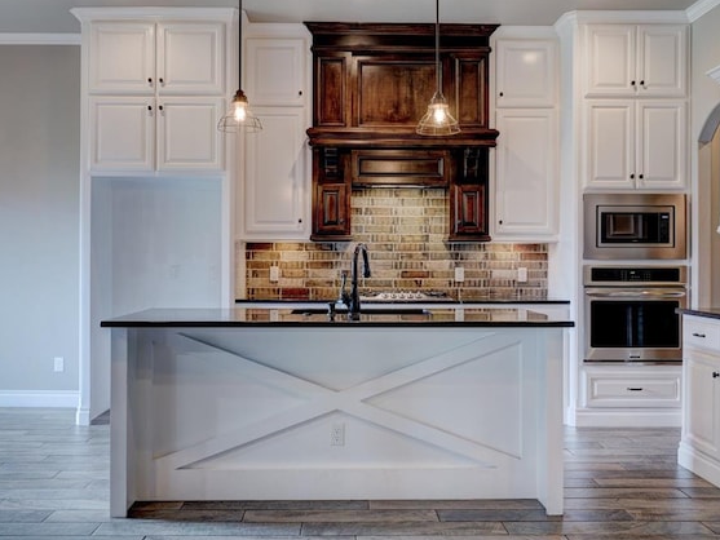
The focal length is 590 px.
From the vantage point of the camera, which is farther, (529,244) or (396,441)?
(529,244)

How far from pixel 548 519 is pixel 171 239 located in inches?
143

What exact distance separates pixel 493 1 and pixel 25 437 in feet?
15.1

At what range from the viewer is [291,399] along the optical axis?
2.92m

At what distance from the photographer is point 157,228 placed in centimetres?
497

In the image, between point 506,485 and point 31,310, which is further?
point 31,310

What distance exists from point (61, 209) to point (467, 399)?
3.81m

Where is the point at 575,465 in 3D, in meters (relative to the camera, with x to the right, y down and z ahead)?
(1.31, 1.19, 3.59)

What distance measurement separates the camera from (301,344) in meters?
2.91

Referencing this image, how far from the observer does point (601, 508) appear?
2942 millimetres

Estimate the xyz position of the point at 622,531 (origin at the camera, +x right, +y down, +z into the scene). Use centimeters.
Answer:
(119, 119, 269)

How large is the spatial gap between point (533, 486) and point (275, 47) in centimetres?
375

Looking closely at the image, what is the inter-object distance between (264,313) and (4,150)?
3293mm

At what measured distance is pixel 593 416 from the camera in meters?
4.53

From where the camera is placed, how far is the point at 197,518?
9.05ft

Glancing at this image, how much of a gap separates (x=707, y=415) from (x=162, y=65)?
14.3 ft

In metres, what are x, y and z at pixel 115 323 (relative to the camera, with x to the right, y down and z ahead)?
(-1.13, 0.25, 2.70)

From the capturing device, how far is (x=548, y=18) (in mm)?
4686

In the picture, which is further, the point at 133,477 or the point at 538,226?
the point at 538,226

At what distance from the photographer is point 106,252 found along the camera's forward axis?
4.78 m

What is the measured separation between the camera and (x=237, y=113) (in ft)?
10.4
